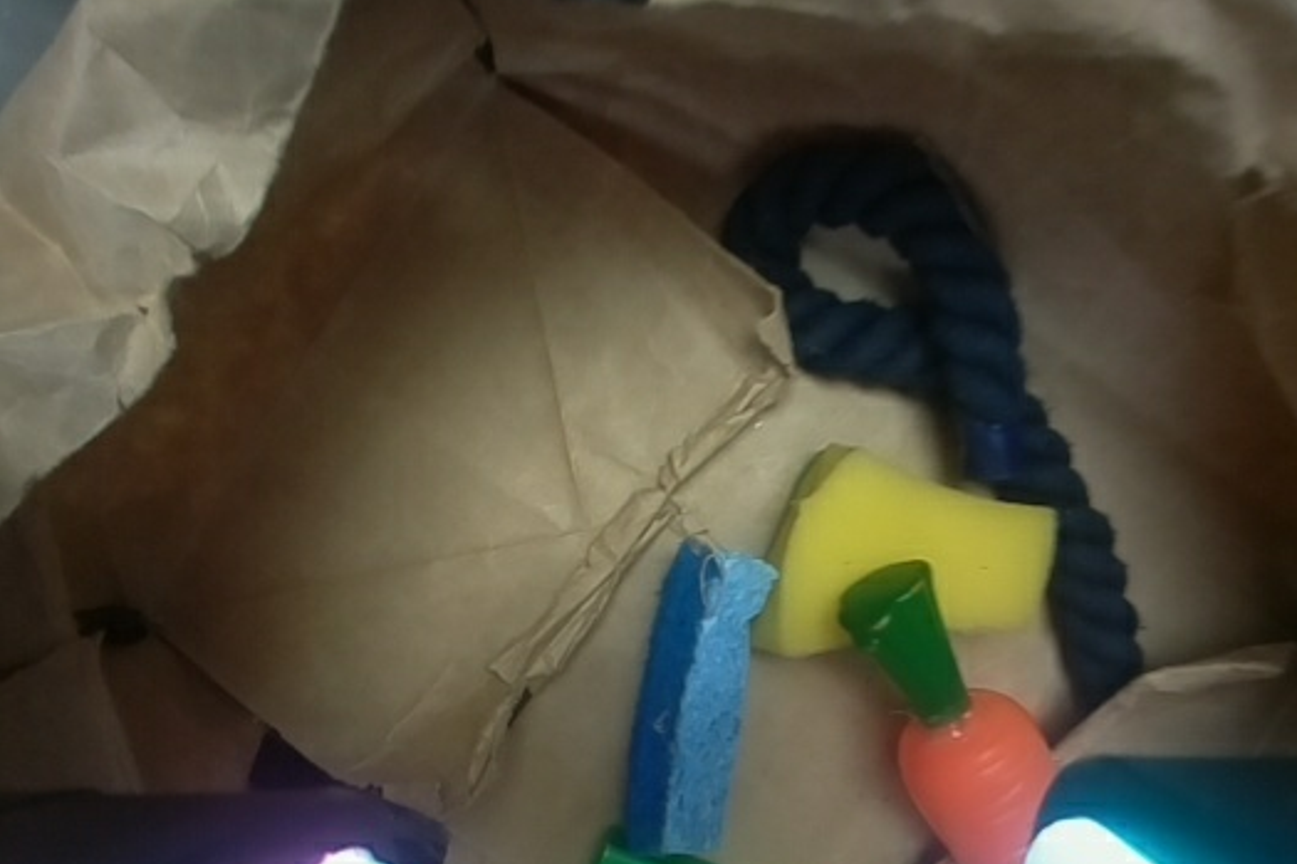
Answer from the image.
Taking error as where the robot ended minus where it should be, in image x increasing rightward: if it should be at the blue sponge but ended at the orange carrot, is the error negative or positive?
positive
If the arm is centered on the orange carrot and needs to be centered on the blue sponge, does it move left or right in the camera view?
left
